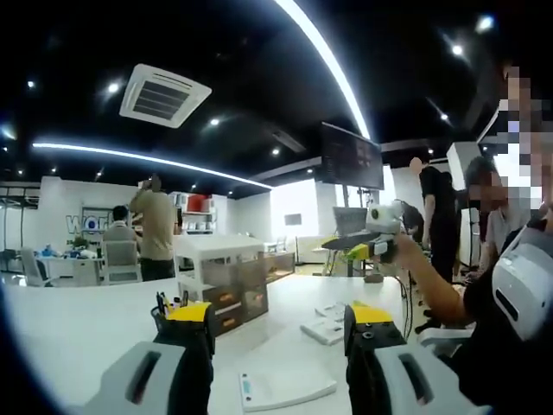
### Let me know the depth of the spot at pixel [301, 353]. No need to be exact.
Its depth is about 0.3m.

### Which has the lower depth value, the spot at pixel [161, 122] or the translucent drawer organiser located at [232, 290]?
That would be the translucent drawer organiser located at [232, 290].

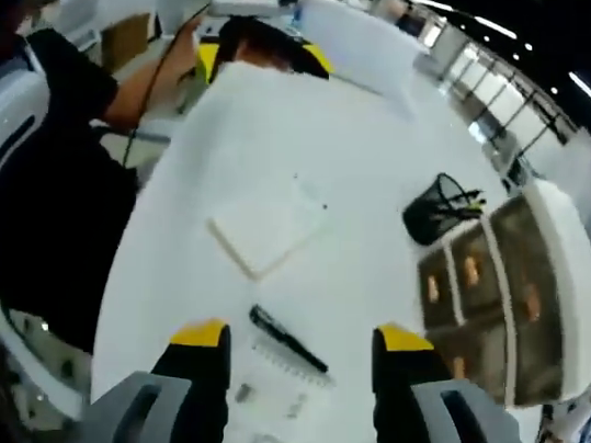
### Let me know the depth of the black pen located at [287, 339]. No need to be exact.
Its depth is about 0.2m.

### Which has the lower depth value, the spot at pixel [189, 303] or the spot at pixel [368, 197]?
That would be the spot at pixel [189, 303].

